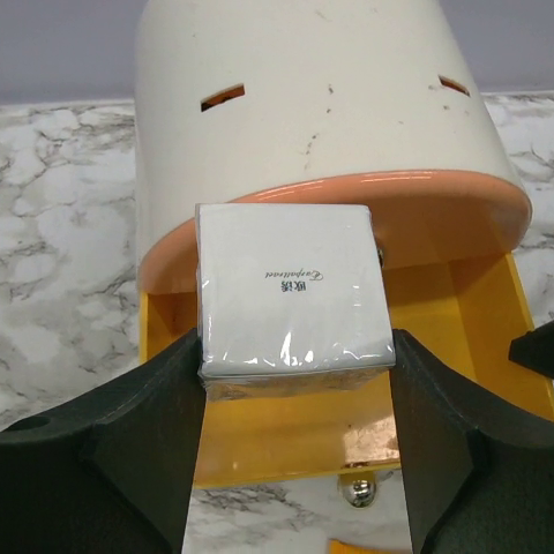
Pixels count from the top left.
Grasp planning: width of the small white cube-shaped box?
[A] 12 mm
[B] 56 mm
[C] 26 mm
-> B
